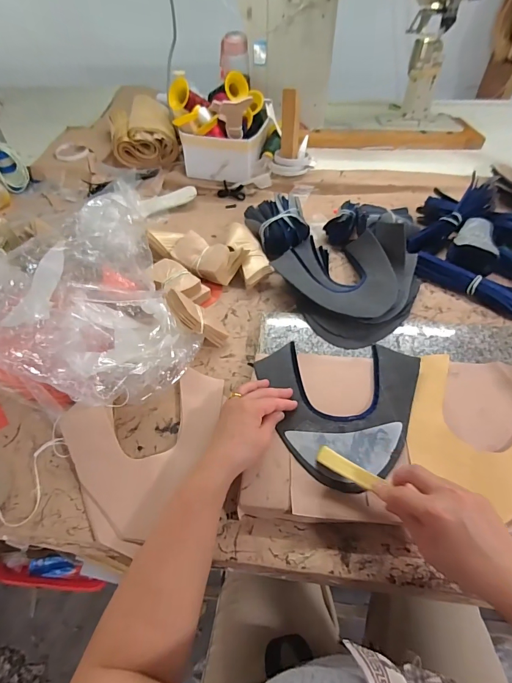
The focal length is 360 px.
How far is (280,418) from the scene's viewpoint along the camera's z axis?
0.454 meters

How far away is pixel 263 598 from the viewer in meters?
0.491

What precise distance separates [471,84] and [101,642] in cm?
270.8

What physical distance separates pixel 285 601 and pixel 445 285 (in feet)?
1.852

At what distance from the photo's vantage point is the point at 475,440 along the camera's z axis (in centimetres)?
44.6

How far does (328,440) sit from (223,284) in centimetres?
33.7

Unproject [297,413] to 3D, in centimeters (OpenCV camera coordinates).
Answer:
(5.5, 9.4, 46.4)

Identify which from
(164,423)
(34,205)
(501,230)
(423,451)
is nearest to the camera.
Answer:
(423,451)

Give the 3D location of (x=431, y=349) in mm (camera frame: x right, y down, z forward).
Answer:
(262, 11, 533)

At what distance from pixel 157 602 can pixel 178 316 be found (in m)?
0.328

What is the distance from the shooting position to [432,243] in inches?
26.87

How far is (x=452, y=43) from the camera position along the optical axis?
1.927 metres

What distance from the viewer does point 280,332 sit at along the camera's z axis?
56.0 cm

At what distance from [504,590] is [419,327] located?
355 millimetres

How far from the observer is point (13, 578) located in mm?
801

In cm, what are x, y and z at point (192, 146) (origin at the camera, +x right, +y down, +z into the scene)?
(-13.6, -42.0, 76.7)

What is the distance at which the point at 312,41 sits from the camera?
2.707ft

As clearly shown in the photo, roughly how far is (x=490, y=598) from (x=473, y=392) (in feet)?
0.848

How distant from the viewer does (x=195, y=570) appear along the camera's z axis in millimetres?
347

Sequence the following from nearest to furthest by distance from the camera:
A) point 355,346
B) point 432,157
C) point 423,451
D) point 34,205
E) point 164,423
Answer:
point 423,451 → point 164,423 → point 355,346 → point 34,205 → point 432,157

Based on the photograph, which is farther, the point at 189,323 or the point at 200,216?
the point at 200,216

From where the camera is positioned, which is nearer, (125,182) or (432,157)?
(125,182)

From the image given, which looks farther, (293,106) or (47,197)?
(47,197)
